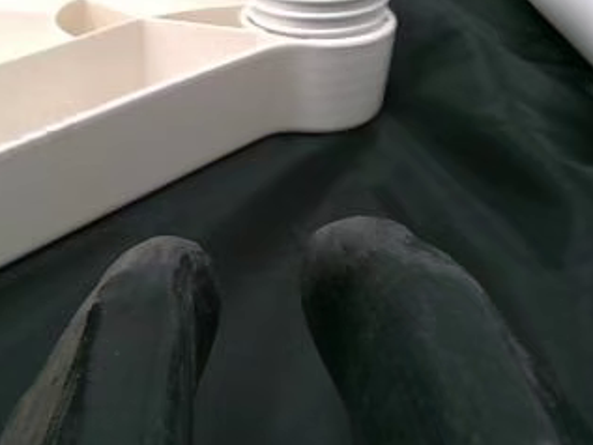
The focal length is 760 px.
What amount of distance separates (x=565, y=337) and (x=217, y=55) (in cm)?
13.9

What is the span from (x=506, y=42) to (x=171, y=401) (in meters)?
0.325

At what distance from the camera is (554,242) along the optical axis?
218 mm

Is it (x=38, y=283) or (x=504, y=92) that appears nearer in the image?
(x=38, y=283)

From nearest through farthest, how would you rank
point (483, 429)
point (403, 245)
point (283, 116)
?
point (483, 429) < point (403, 245) < point (283, 116)

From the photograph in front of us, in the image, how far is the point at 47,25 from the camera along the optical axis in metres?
0.267

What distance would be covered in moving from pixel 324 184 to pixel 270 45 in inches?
1.84

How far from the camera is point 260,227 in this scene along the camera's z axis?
0.725 feet

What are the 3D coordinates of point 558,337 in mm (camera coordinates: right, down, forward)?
(61, 27, 189)

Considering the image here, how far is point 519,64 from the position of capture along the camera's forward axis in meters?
0.307

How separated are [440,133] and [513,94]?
39 mm

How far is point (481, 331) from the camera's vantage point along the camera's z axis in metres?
0.071

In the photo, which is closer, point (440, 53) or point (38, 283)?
point (38, 283)

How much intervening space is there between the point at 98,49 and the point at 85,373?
0.203 m

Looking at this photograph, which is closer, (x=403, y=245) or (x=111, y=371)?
(x=111, y=371)

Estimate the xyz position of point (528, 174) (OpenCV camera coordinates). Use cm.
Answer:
(7.0, -1.5, 24.2)

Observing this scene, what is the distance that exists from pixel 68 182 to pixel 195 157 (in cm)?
4.9

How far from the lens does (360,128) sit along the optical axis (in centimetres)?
26.8

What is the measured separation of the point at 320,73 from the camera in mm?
247

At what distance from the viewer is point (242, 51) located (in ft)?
0.819

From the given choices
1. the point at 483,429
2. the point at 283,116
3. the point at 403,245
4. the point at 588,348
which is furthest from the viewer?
the point at 283,116

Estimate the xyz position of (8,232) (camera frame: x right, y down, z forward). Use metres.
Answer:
(-0.075, 0.003, 0.190)

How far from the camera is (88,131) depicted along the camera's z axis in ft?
0.631
